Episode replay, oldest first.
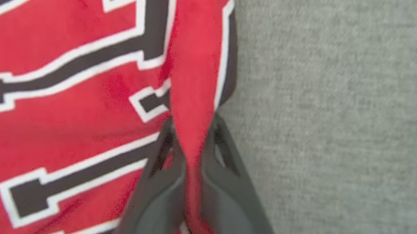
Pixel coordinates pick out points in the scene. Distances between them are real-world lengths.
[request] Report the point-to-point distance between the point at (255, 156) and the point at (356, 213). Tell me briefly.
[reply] approx 0.034 m
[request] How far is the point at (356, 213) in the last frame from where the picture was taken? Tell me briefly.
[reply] 0.112 m.
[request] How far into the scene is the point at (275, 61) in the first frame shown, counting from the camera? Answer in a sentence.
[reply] I'd say 0.121 m.
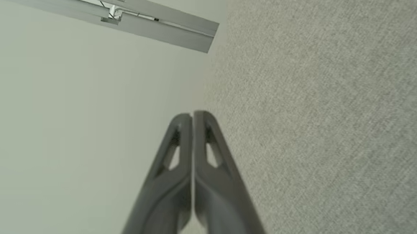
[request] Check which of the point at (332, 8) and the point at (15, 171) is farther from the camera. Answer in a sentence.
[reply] The point at (15, 171) is further.
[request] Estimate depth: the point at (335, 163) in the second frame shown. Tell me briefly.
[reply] Approximately 0.201 m.
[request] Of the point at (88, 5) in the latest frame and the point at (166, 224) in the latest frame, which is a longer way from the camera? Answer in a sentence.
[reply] That would be the point at (88, 5) in the latest frame.
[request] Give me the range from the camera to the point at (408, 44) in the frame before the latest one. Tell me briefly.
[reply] Close to 0.118 m.
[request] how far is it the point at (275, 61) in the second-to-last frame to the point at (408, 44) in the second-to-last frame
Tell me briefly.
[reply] Approximately 0.043 m.
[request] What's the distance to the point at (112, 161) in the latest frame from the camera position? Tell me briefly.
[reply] Looks like 0.940 m.
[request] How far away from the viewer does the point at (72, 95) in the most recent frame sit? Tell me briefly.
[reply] Roughly 0.800 m.
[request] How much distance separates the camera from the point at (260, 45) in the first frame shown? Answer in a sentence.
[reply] I'd estimate 0.122 m.
